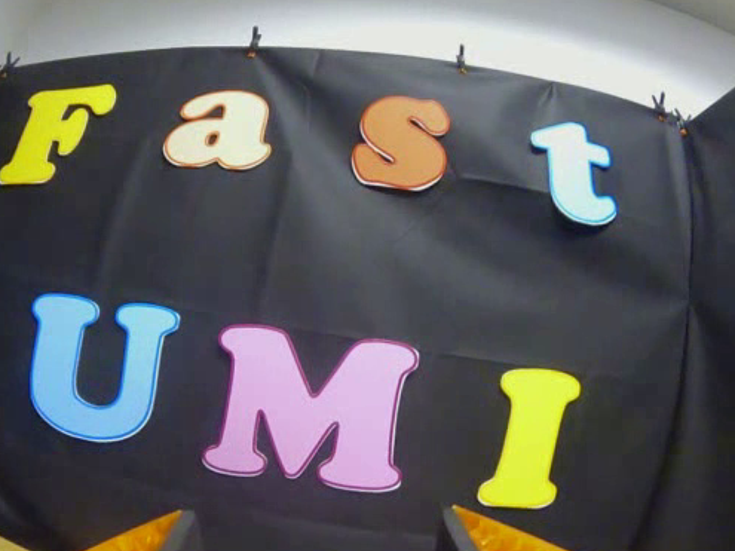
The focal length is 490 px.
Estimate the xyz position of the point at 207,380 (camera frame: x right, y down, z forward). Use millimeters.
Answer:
(-289, 216, 826)

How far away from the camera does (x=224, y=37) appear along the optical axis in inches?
49.13

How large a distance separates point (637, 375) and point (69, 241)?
124.1 centimetres

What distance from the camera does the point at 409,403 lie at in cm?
81.7

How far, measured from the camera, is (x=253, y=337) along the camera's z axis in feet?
2.798

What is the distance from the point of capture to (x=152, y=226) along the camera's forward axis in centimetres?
94.6

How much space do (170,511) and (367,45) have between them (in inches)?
53.74

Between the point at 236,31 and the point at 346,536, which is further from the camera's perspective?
the point at 236,31

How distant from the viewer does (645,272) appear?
3.010 ft

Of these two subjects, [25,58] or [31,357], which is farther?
[25,58]

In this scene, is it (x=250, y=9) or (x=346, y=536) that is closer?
(x=346, y=536)

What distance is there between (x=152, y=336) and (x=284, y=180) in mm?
448

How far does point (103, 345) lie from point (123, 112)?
2.282ft

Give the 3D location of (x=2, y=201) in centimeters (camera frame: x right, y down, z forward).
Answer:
(-92.4, -24.8, 98.3)

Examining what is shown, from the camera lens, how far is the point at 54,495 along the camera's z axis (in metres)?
0.738

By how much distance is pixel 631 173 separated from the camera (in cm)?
100.4

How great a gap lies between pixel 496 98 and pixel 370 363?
0.776 metres

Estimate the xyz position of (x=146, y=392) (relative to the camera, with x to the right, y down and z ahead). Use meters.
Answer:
(-0.410, 0.245, 0.814)

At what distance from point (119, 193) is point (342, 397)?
0.704 metres

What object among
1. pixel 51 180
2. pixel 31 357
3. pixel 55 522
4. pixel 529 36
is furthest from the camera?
pixel 529 36

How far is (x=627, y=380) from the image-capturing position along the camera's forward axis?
83.8cm

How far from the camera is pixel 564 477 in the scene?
2.529 ft

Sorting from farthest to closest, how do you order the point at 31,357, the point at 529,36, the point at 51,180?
the point at 529,36, the point at 51,180, the point at 31,357
